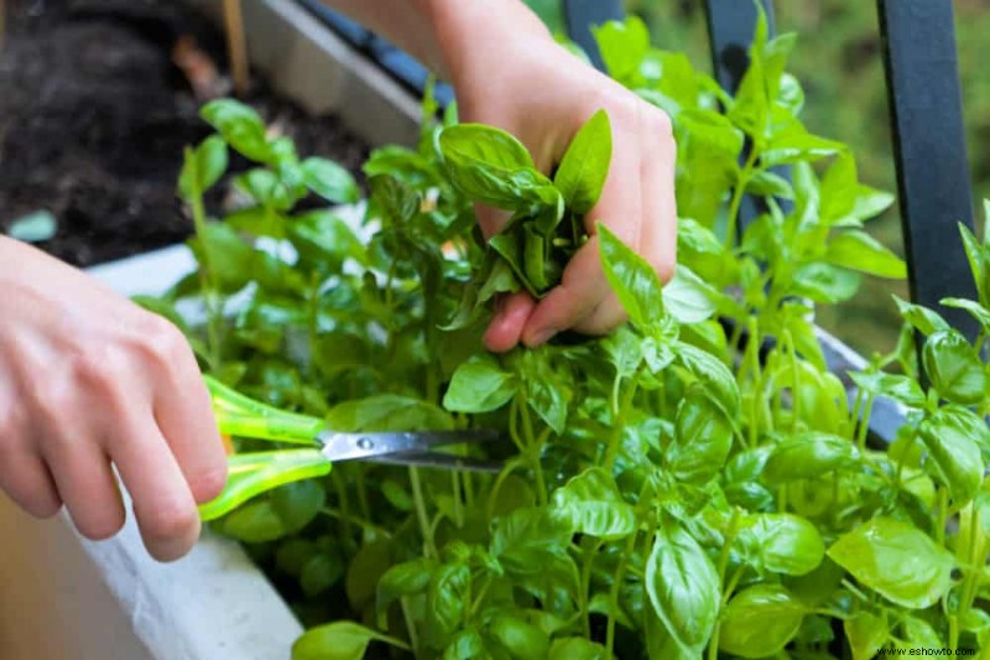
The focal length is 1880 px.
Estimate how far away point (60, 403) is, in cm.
52.6
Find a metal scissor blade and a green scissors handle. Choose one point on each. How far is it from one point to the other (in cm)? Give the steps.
Metal scissor blade: at (394, 443), depth ≈ 64.3 cm
Green scissors handle: at (261, 462), depth ≈ 62.1 cm
Gap in the image plane ≈ 4.3 cm
Depth gap = 64.3 - 62.1 = 2.2 cm
Distance = sqrt(gap in the image plane^2 + depth gap^2) = sqrt(4.3^2 + 2.2^2) = 4.8 cm
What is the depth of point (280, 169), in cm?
75.5
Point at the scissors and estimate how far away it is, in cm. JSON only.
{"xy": [318, 450], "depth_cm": 63.4}
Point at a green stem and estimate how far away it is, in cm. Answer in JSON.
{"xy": [206, 269], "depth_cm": 78.7}
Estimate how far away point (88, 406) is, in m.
0.529
